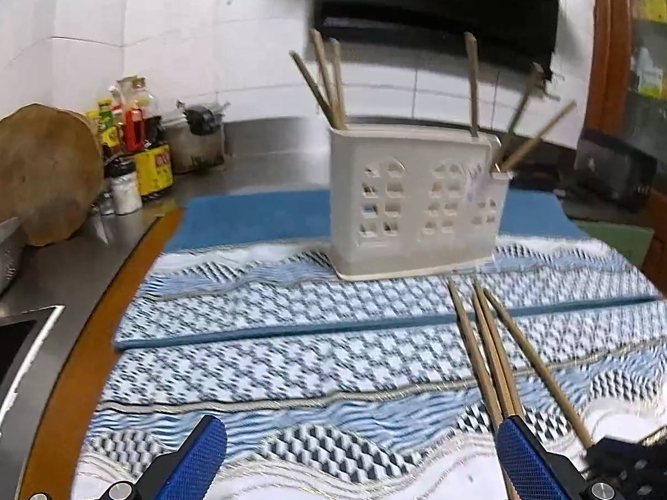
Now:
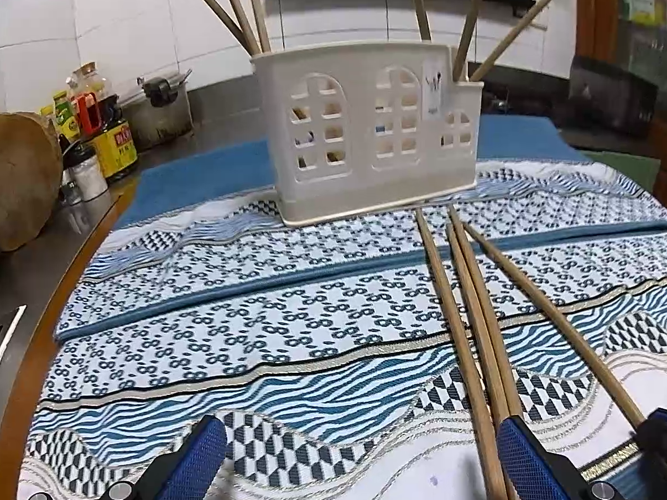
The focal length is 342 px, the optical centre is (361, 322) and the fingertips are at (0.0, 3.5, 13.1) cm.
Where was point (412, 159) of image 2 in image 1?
[448, 235]
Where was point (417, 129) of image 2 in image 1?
[456, 211]
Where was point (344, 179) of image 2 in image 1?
[395, 247]
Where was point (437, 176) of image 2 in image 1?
[465, 249]
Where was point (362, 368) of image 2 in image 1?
[415, 399]
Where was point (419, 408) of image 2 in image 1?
[458, 429]
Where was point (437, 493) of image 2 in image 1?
[473, 487]
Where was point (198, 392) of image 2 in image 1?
[280, 408]
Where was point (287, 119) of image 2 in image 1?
[358, 192]
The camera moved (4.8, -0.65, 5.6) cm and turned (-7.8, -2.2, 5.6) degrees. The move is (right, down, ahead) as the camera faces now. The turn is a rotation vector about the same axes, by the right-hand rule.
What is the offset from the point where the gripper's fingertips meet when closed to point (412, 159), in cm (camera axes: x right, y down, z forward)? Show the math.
In image 1: (448, 235)
Lens distortion: large, but it mostly cancels out here
Corrected for the turn = (448, 235) rotated by (7.8, 2.2, -5.6) degrees = (455, 173)
Disparity in x = 455 - 412 = 43 px
Pixels from centre = 455 - 361 = 94 px
Depth = (focal length · move right - pixels from centre · move ahead) / disparity = (342 · 4.8 - 94 · 5.6) / 43 = (1641.6 - 526.4) / 43 = 1115.2 / 43 = 25.9 cm
Right of the camera ≈ 4.2 cm
Down from the camera ≈ -13.6 cm
Offset = (right, down, depth) - fingertips = (4.2, -13.6, 25.9) - (0.0, 3.5, 13.1) = (4.2, -17.1, 12.8) cm
Between the fingers? no
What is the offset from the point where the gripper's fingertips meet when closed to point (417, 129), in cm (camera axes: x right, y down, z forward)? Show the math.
In image 1: (456, 211)
Lens distortion: large, but it mostly cancels out here
Corrected for the turn = (456, 211) rotated by (7.8, 2.2, -5.6) degrees = (462, 145)
Disparity in x = 462 - 417 = 45 px
Pixels from centre = 462 - 361 = 101 px
Depth = (focal length · move right - pixels from centre · move ahead) / disparity = (342 · 4.8 - 101 · 5.6) / 45 = (1641.6 - 565.6) / 45 = 1076 / 45 = 23.9 cm
Right of the camera ≈ 4.4 cm
Down from the camera ≈ -15.5 cm
Offset = (right, down, depth) - fingertips = (4.4, -15.5, 23.9) - (0.0, 3.5, 13.1) = (4.4, -19.0, 10.8) cm
Between the fingers? no
